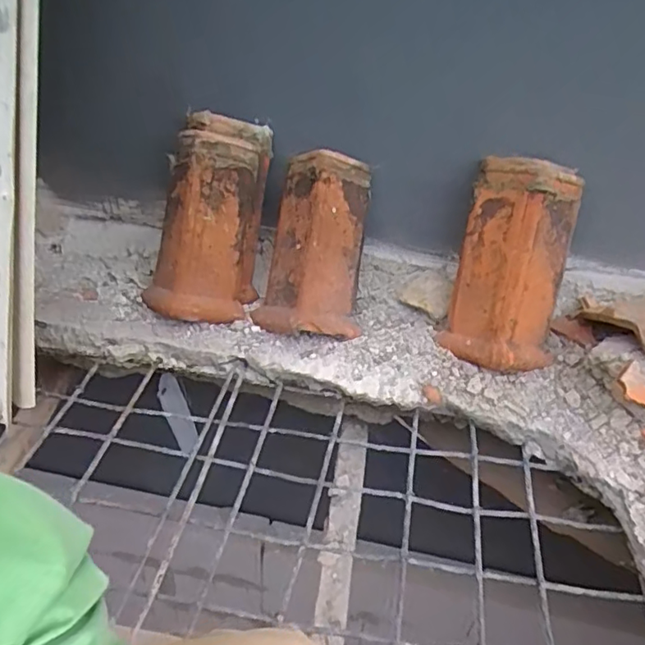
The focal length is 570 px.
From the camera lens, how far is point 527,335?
927 mm

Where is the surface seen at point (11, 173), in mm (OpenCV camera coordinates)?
(-418, -200, 771)

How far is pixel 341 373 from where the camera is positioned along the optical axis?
0.93 metres

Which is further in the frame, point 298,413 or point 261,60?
point 298,413

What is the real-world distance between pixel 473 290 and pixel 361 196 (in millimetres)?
244

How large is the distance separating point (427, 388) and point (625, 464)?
0.29 m

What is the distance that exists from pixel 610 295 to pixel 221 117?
754 mm

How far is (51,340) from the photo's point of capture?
97.6cm

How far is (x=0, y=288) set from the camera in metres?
0.80

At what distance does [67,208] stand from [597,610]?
4.893ft

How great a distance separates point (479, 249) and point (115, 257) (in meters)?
0.68

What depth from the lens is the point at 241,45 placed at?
68.5cm

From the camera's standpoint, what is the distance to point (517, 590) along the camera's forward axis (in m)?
1.42

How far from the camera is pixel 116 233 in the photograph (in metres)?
1.15

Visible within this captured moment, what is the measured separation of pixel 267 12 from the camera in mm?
574

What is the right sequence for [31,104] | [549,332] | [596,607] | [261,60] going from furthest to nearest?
[596,607] > [549,332] > [31,104] > [261,60]

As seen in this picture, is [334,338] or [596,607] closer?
[334,338]

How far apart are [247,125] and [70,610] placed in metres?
0.84

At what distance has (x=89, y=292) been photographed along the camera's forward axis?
1047 mm

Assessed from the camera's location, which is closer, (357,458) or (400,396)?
(400,396)

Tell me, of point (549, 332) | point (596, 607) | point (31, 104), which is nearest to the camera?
point (31, 104)

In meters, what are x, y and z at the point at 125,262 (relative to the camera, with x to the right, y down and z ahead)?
(-0.386, -0.118, 1.122)

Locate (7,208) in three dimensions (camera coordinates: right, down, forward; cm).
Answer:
(-42.4, -15.3, 77.2)
